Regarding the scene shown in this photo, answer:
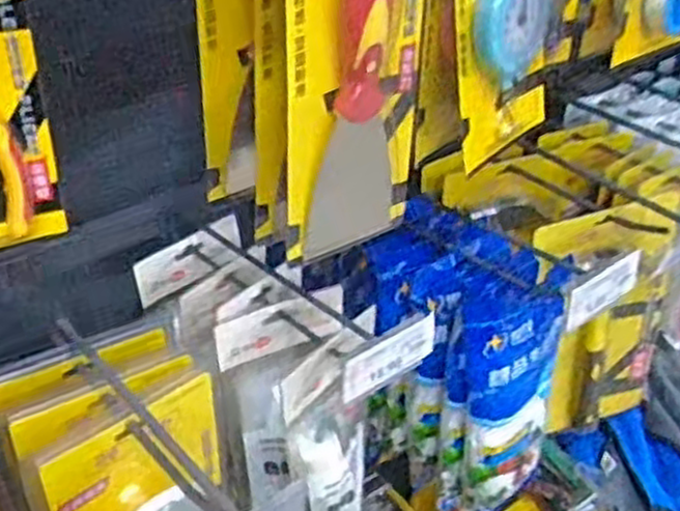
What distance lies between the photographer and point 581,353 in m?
0.895

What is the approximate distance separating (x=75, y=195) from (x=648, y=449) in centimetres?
83.8

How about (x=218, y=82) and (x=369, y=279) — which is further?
(x=369, y=279)

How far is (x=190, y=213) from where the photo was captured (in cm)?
73.0

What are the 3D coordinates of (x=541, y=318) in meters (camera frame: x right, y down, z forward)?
(0.174, 0.055, 0.695)

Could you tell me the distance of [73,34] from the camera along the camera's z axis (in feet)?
2.189

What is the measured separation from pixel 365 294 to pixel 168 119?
0.240 m

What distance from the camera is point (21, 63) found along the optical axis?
41.9 cm

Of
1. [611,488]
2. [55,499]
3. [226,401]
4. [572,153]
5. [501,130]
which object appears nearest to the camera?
[55,499]

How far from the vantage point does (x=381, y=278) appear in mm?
739

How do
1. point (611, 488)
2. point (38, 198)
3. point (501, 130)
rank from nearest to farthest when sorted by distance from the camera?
point (38, 198)
point (501, 130)
point (611, 488)

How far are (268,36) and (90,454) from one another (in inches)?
11.56

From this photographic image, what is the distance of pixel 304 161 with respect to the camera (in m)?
0.492

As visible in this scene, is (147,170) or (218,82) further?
(147,170)

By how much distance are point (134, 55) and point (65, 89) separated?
6.4 centimetres

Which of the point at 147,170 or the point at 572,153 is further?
the point at 572,153

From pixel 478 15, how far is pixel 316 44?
12.2cm

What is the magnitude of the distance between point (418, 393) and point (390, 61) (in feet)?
1.230

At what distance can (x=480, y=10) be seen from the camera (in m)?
0.518

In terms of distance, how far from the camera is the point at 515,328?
2.233ft

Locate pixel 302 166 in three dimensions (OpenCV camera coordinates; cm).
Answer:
(-2.3, -5.4, 49.3)

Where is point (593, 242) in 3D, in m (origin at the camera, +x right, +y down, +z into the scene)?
(0.254, -0.013, 0.806)

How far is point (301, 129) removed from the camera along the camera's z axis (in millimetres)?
478
